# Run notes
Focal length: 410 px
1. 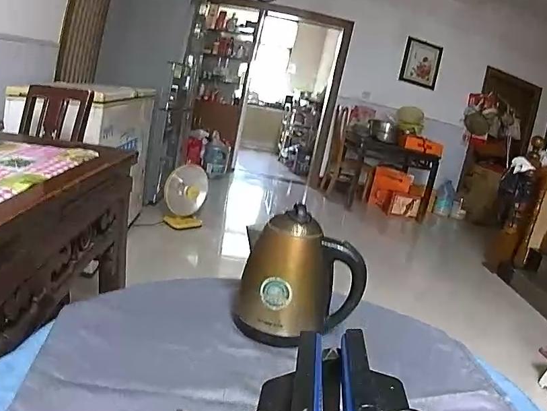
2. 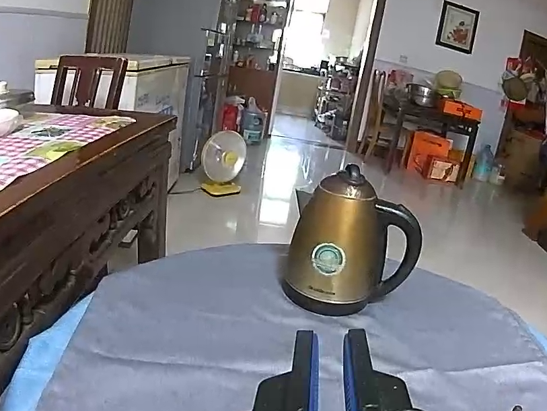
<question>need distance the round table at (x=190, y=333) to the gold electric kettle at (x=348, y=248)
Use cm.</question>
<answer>27.2</answer>
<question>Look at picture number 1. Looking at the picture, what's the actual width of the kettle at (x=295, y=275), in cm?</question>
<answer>21.1</answer>
